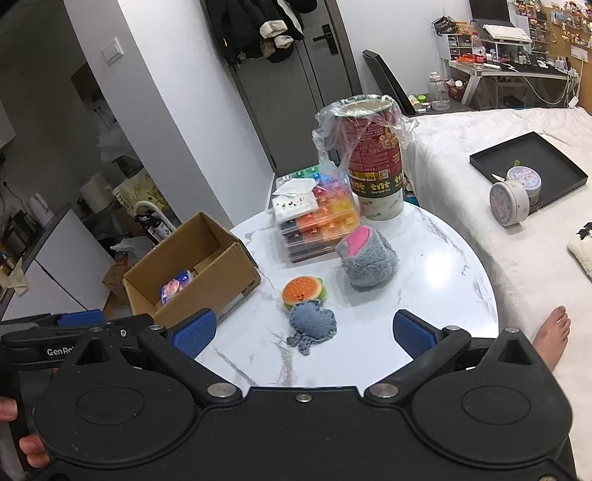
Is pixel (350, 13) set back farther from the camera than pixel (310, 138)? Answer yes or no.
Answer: no
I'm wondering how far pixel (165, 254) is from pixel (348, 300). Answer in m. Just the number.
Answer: 0.34
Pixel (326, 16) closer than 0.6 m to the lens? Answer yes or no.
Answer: no
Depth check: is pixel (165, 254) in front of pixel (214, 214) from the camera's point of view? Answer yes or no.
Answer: yes
